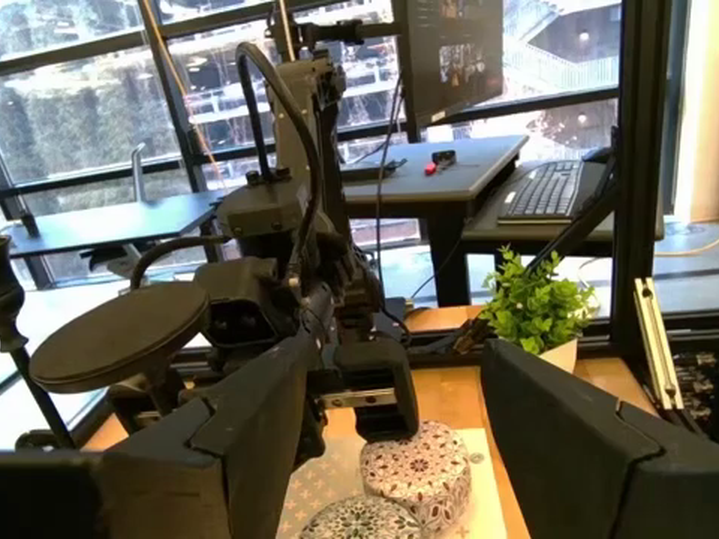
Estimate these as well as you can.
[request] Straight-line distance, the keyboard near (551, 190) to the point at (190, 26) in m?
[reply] Roughly 2.91 m.
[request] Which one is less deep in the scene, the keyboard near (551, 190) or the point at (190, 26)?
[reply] The keyboard near (551, 190).
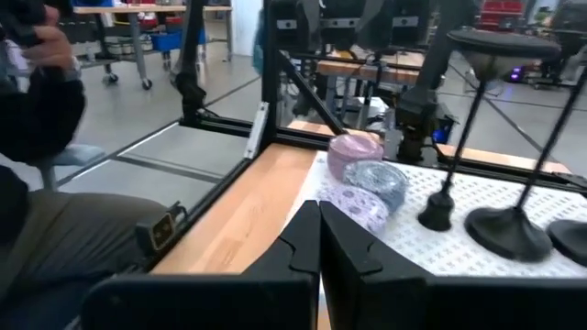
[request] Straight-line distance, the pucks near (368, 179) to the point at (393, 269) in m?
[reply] Roughly 0.23 m.
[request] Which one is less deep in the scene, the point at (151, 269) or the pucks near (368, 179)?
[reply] The pucks near (368, 179).
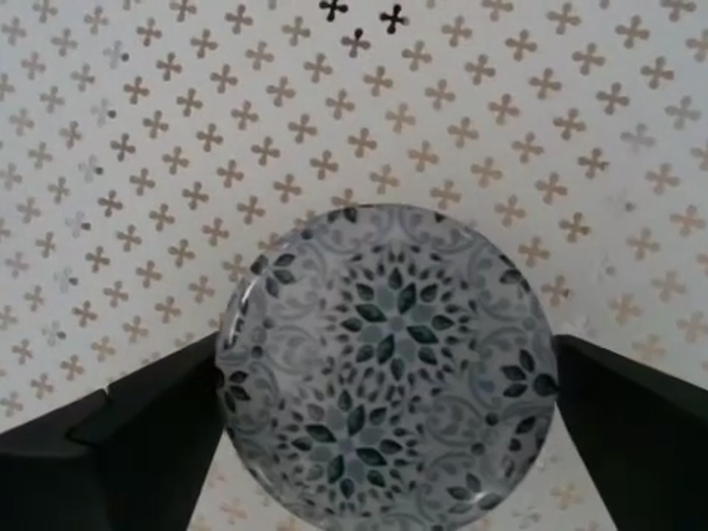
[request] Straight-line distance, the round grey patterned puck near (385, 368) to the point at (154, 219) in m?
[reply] Roughly 0.08 m.
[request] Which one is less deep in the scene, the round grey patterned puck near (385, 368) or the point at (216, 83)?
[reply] The round grey patterned puck near (385, 368).
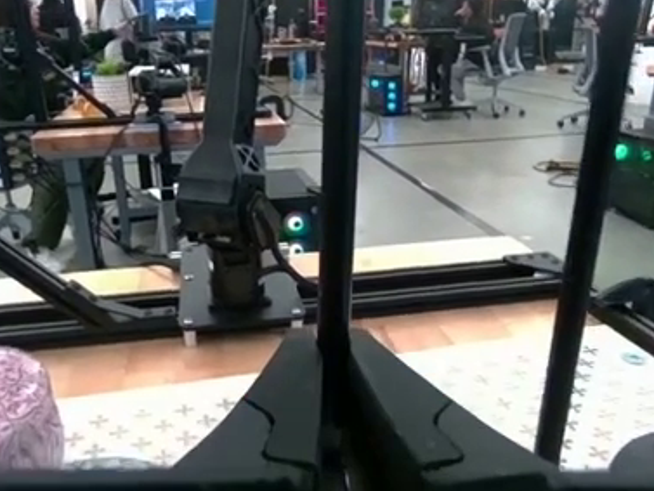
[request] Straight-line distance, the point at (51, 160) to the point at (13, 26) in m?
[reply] Roughly 0.41 m.
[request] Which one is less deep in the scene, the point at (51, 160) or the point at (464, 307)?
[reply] The point at (464, 307).
